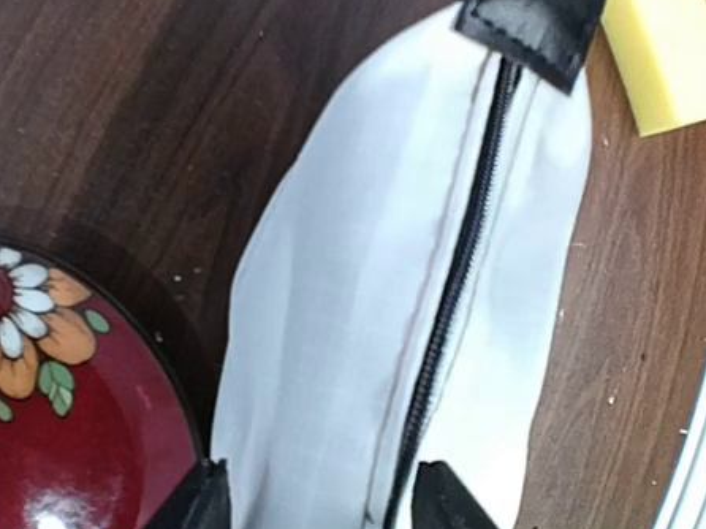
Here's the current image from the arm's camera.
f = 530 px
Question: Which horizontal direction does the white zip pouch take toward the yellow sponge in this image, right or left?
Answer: right

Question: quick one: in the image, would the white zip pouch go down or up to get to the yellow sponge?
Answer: up

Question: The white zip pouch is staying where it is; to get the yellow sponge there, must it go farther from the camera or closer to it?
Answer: closer

